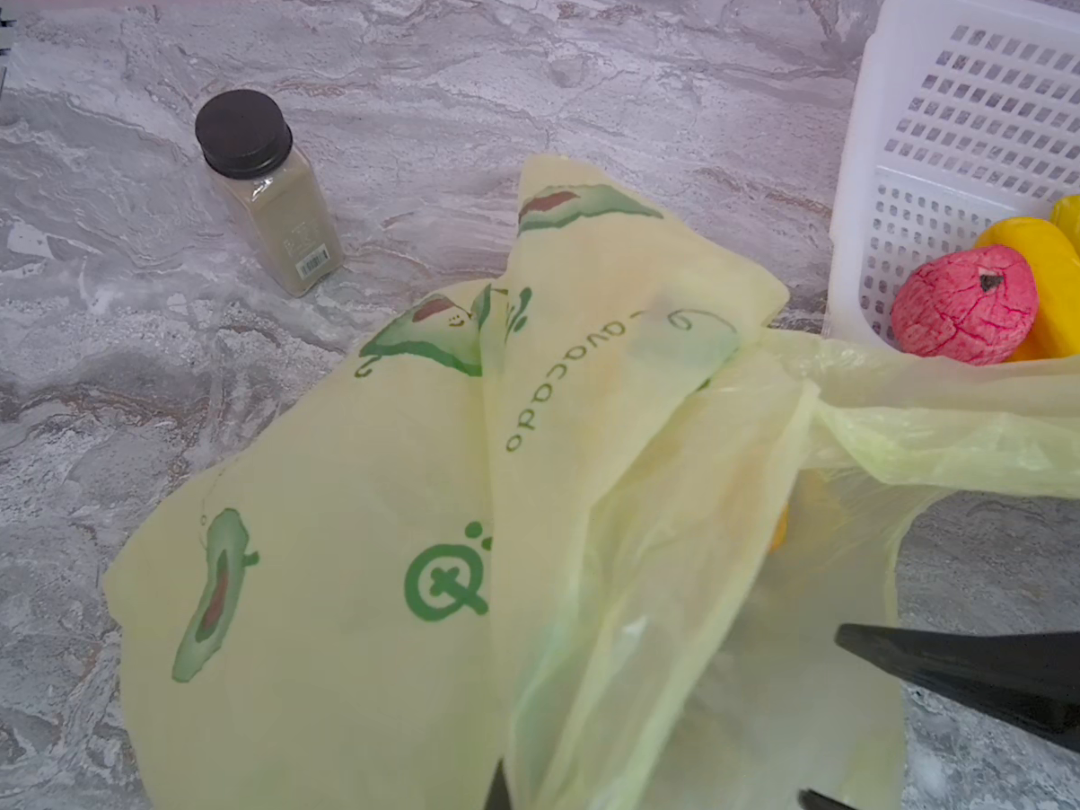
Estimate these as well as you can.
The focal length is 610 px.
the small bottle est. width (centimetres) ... 4.5
